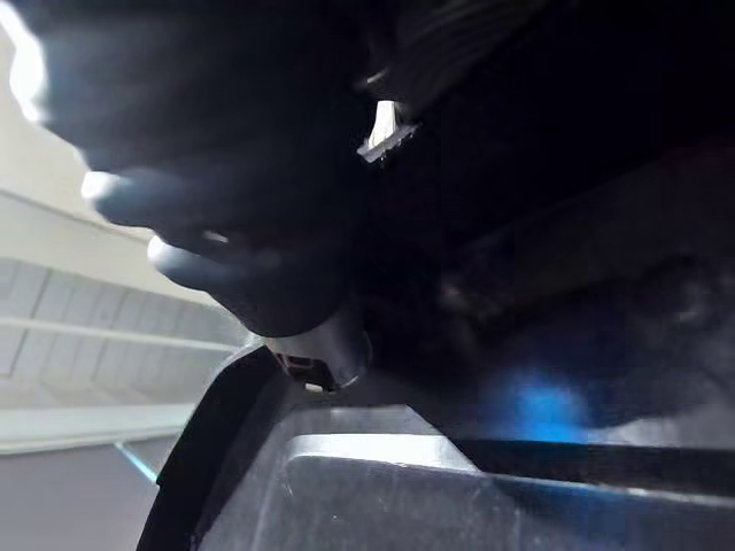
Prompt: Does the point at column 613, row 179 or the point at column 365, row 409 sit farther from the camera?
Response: The point at column 365, row 409.

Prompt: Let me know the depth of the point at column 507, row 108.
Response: 2.8 inches.

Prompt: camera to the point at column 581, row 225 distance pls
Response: 3.2 inches.

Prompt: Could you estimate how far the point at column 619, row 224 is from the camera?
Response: 3.0 inches.

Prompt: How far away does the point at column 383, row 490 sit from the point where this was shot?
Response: 3.4 inches.

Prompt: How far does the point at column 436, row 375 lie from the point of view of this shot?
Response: 3.6 inches.

